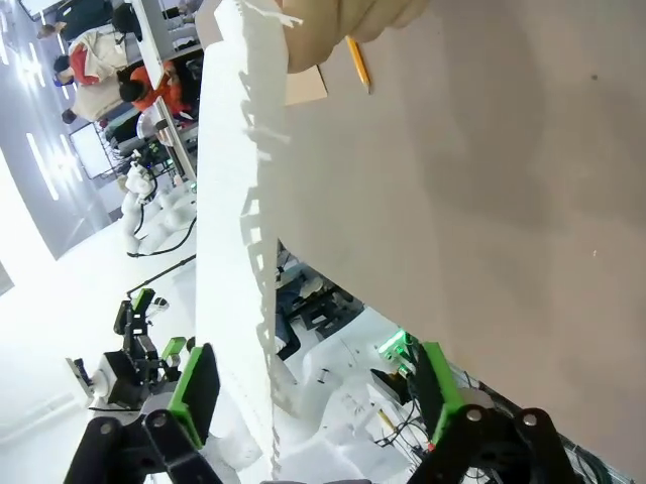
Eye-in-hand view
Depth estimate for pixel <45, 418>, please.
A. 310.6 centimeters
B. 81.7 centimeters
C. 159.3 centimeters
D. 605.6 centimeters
A
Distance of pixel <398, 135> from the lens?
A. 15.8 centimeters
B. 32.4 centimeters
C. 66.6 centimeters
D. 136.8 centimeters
B
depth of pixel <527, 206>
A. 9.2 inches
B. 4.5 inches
A
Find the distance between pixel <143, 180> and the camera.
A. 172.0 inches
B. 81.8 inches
B
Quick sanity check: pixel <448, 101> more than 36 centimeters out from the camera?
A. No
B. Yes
A
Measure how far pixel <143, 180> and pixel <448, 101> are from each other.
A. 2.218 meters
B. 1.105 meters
A
